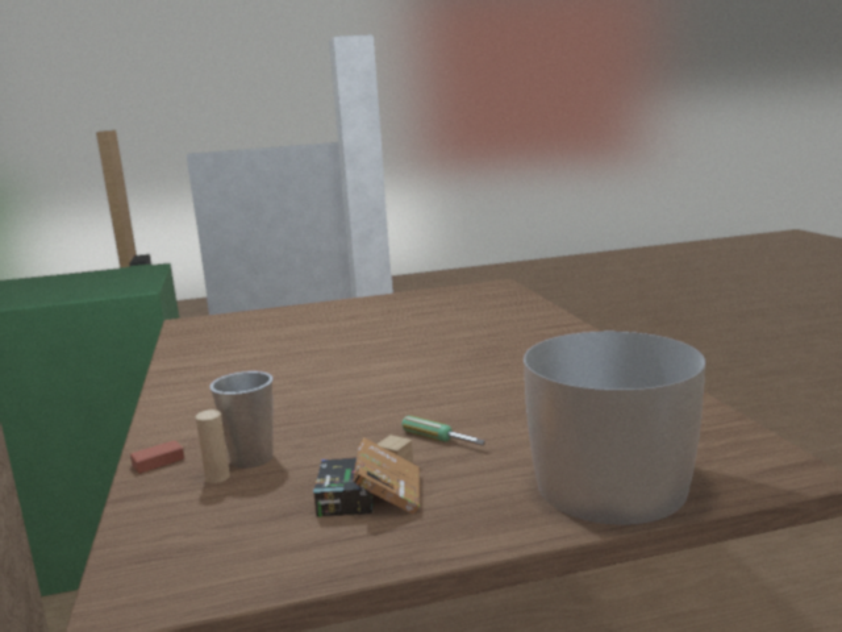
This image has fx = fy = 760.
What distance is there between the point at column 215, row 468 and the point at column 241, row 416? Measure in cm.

6.4

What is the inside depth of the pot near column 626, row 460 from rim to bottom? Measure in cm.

13.4

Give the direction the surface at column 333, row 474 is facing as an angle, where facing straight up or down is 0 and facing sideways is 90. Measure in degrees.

0

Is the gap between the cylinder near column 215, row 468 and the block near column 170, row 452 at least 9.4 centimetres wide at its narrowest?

no

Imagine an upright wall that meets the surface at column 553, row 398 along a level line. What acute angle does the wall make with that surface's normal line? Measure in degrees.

89

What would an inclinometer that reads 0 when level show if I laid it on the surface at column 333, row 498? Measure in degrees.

89

